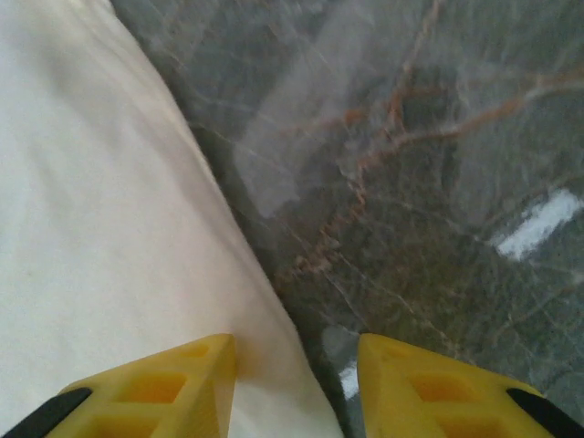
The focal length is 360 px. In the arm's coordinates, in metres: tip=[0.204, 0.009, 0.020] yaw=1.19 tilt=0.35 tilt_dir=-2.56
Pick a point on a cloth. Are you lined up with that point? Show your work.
Cloth: at (129, 264)
Going straight down, the gripper lands at: (305, 333)
Error right in the image ≈ -0.055 m
Error up in the image ≈ 0.016 m
Image right, in the arm's axes = (cos(yaw), sin(yaw)) = (cos(1.19), sin(1.19)) = (0.372, 0.928)
Image up, in the arm's axes = (-sin(yaw), cos(yaw)) = (-0.928, 0.372)
Move = error right × image right + error up × image up = -0.055 × (0.372, 0.928) + 0.016 × (-0.928, 0.372) = (-0.035, -0.045) m
New position = tip + move = (0.204, 0.009) + (-0.035, -0.045) = (0.169, -0.036) m
Length of the move = √((-0.035)² + (-0.045)²) = 0.057 m
Lined up (within 0.02 m)? 0.057 ≥ 0.02, so no
